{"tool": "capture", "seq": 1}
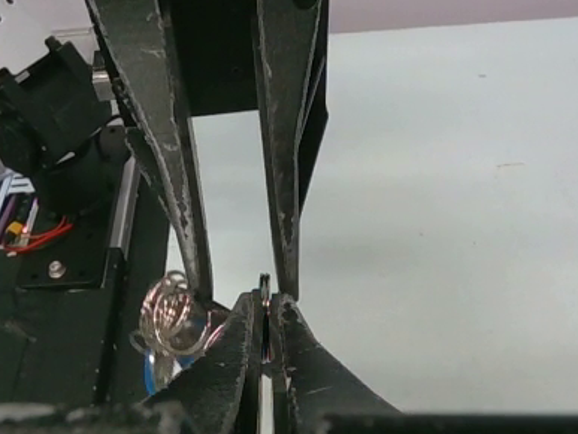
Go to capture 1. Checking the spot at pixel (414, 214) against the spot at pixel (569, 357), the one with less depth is the spot at pixel (569, 357).
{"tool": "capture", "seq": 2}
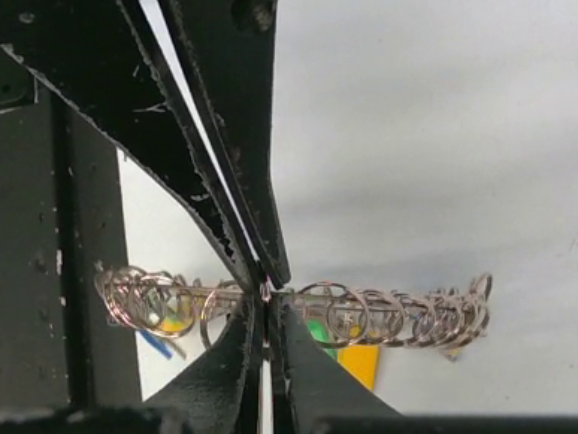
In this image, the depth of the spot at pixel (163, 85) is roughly 112 mm.
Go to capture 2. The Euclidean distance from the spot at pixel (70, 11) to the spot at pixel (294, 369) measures 67 mm.
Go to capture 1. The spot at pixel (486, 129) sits 590 mm from the camera.
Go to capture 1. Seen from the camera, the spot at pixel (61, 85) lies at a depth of 437 mm.
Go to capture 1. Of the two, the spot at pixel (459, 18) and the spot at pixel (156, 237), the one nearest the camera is the spot at pixel (156, 237).
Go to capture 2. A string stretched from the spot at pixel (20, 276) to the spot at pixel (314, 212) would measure 185 mm.
